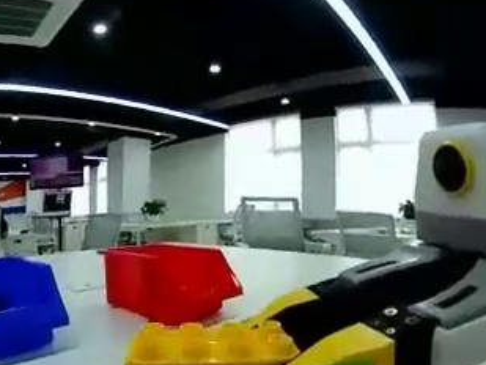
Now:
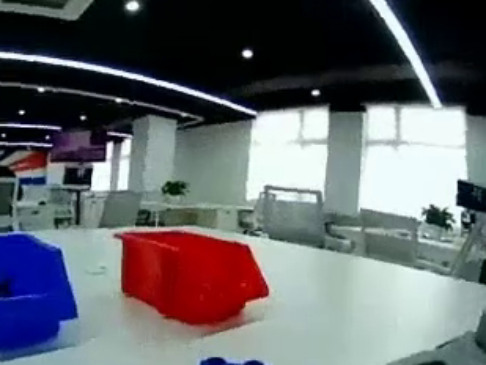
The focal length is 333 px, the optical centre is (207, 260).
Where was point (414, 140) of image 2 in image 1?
[386, 139]
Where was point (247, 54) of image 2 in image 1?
[215, 68]
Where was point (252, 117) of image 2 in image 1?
[224, 130]
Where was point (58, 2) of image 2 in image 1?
[28, 29]
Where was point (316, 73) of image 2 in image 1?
[284, 81]
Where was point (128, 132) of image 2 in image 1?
[103, 156]
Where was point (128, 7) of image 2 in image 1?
[96, 30]
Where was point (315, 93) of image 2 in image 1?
[284, 102]
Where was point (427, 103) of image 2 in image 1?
[395, 101]
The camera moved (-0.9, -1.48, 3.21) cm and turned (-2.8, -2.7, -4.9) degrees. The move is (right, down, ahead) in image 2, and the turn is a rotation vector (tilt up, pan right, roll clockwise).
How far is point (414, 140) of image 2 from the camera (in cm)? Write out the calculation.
Same point in image 1: (386, 139)
Lens distortion: too large to triangulate
Estimated depth ≈ 382.6 cm
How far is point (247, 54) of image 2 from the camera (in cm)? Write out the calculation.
Same point in image 1: (215, 68)
Lens distortion: too large to triangulate
Estimated depth ≈ 353.9 cm
